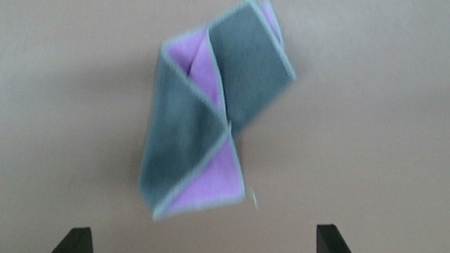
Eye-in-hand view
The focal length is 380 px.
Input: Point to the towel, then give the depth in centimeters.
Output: <211, 111>, 39.1 cm
